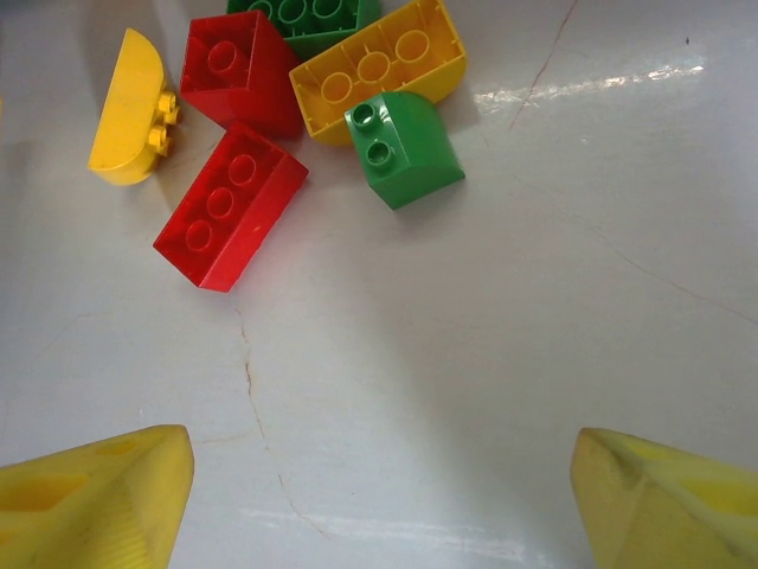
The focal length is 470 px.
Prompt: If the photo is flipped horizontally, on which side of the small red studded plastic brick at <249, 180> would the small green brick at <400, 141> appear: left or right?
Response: Left.

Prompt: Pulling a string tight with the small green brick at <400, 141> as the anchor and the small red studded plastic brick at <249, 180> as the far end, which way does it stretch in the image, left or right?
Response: Left.

